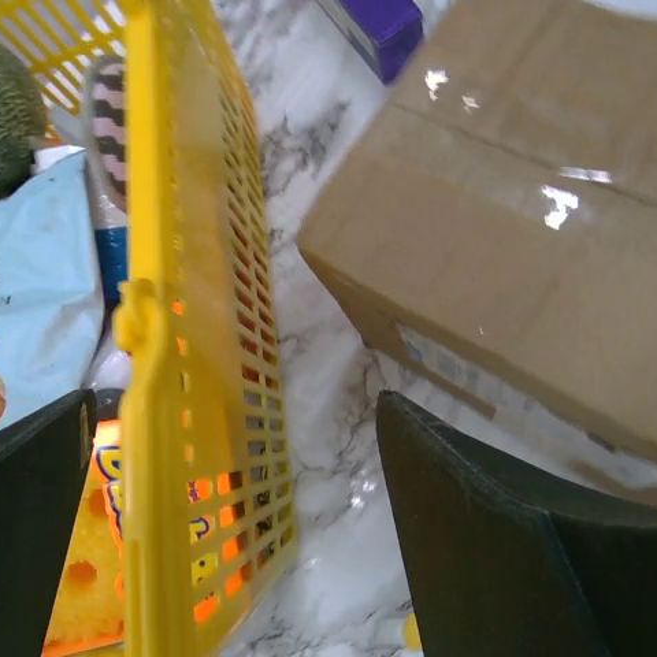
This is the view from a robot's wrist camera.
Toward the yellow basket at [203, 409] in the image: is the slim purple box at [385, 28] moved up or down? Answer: Down.
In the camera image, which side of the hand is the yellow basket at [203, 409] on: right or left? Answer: Left.
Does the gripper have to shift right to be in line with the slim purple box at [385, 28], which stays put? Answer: Yes.
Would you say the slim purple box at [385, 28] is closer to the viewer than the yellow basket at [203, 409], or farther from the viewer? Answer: Farther.
